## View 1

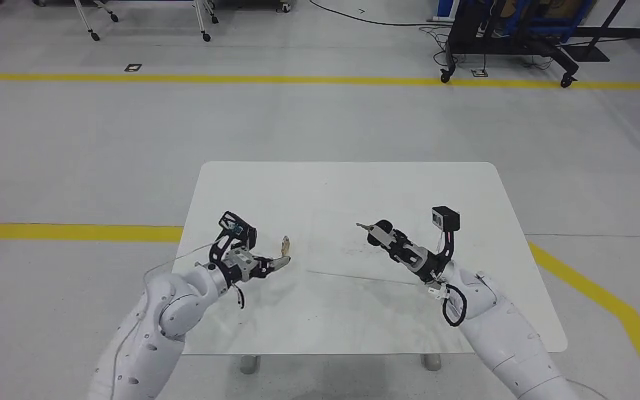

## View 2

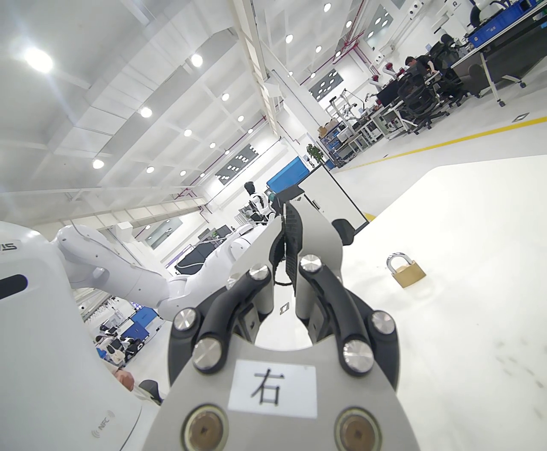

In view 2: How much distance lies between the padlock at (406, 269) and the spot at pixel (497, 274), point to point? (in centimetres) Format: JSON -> {"result_cm": 12}
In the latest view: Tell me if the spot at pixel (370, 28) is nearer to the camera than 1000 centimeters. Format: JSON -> {"result": true}
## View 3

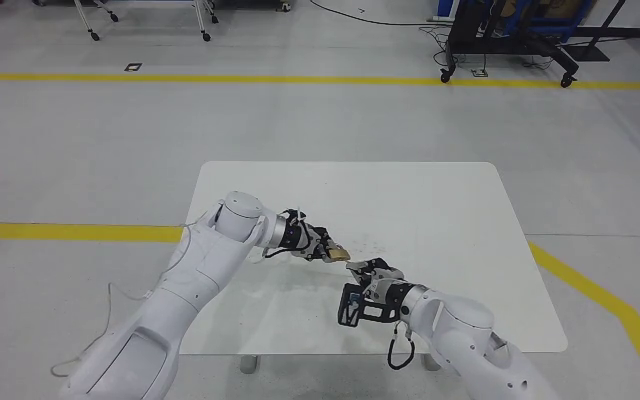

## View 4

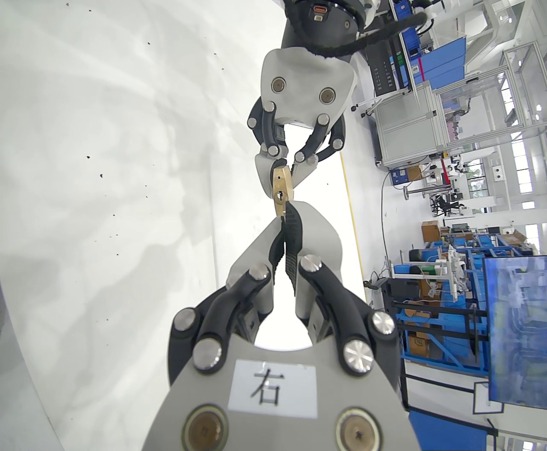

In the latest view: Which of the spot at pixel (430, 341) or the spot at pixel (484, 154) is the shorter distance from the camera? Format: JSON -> {"result": "spot at pixel (430, 341)"}
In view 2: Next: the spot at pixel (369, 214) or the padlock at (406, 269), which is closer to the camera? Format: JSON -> {"result": "padlock at (406, 269)"}
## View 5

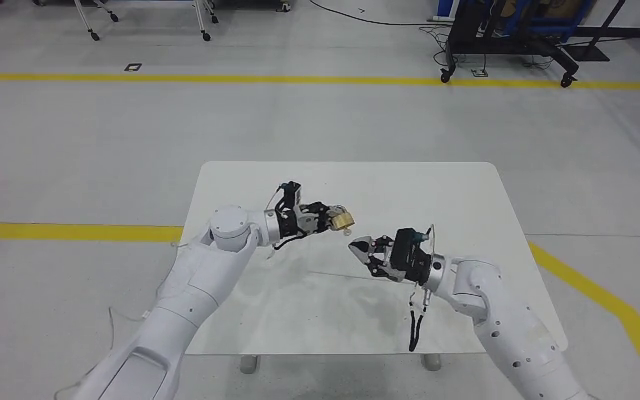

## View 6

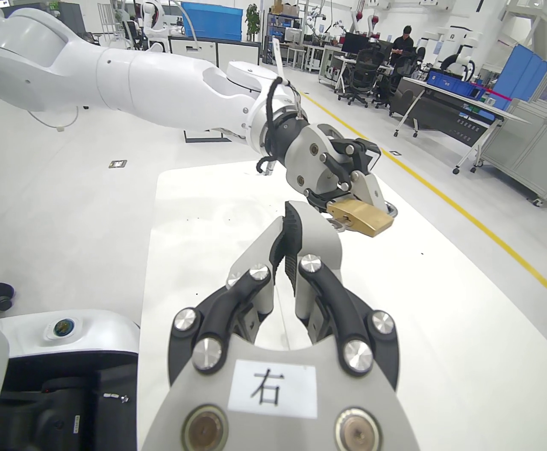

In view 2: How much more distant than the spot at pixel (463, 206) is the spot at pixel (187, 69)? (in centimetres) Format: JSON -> {"result_cm": 277}
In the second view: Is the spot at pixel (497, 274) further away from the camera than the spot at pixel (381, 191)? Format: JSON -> {"result": false}
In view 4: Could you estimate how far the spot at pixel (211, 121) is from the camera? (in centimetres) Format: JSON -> {"result_cm": 28}
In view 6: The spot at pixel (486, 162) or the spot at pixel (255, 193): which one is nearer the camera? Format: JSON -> {"result": "spot at pixel (255, 193)"}
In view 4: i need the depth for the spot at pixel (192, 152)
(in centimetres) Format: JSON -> {"result_cm": 25}
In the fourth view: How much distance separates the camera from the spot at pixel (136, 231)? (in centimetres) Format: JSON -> {"result_cm": 20}
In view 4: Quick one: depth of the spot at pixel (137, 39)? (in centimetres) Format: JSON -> {"result_cm": 22}
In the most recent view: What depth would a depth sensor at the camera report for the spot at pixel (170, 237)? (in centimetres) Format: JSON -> {"result_cm": 39}
